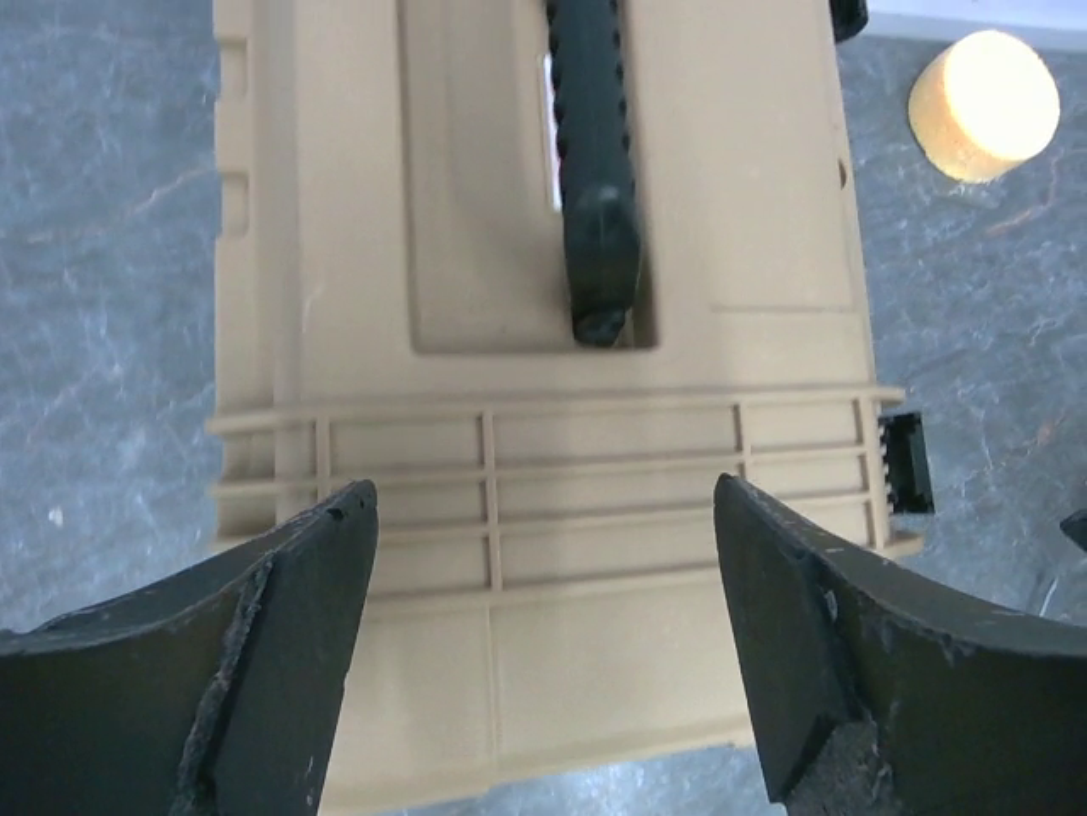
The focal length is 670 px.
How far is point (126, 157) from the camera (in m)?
0.388
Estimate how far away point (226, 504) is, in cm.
19.3
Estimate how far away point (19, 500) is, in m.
0.354
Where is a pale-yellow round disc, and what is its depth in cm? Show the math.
Pixel: (985, 102)
Endpoints: (921, 145), (1046, 67)
Size in pixels = sqrt((1046 - 921)^2 + (145 - 67)^2) = 147 px
Actual size: about 11.4 cm
Distance from the camera = focal length * actual size / size in pixels = 670 * 11.4 / 147 = 52.0 cm
